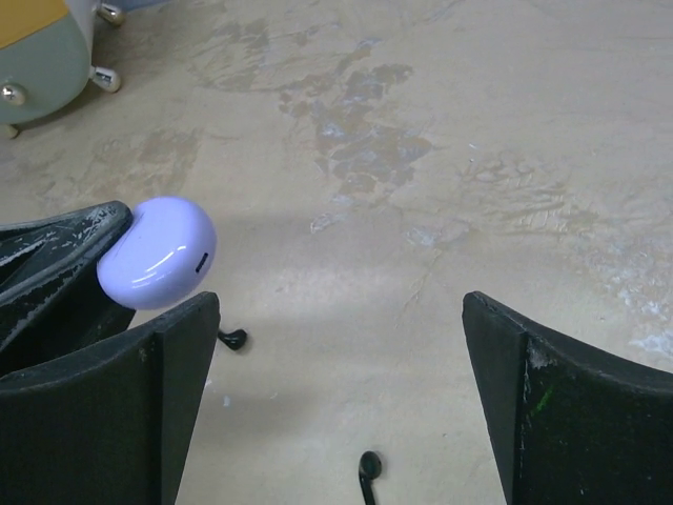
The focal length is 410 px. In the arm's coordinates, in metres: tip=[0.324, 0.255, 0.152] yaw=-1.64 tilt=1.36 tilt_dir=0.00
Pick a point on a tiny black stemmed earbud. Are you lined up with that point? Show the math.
Tiny black stemmed earbud: at (370, 468)
Going straight down, the gripper lands at: (409, 370)
Gap right in the picture ≈ -0.026 m
Gap up in the picture ≈ -0.058 m
Picture right, in the arm's axes = (cos(yaw), sin(yaw)) = (cos(-1.64), sin(-1.64)) = (-0.069, -0.998)
Picture up, in the arm's axes = (-sin(yaw), cos(yaw)) = (0.998, -0.069)
Move = gap right × picture right + gap up × picture up = -0.026 × (-0.069, -0.998) + (-0.058) × (0.998, -0.069) = (-0.056, 0.030) m
New position = tip + move = (0.324, 0.255) + (-0.056, 0.030) = (0.268, 0.285) m
Length of the move = √((-0.056)² + 0.030²) = 0.064 m
Lined up (within 0.02 m)? 0.064 ≥ 0.02, so no
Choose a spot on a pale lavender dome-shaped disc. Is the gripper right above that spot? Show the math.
Pale lavender dome-shaped disc: at (160, 260)
Going straight down, the gripper lands at: (409, 370)
Gap right in the picture ≈ -0.064 m
Gap up in the picture ≈ 0.016 m
Picture right, in the arm's axes = (cos(yaw), sin(yaw)) = (cos(-1.64), sin(-1.64)) = (-0.069, -0.998)
Picture up, in the arm's axes = (-sin(yaw), cos(yaw)) = (0.998, -0.069)
Move = gap right × picture right + gap up × picture up = -0.064 × (-0.069, -0.998) + 0.016 × (0.998, -0.069) = (0.020, 0.063) m
New position = tip + move = (0.324, 0.255) + (0.020, 0.063) = (0.344, 0.318) m
Length of the move = √(0.020² + 0.063²) = 0.066 m
Lined up (within 0.02 m)? 0.066 ≥ 0.02, so no
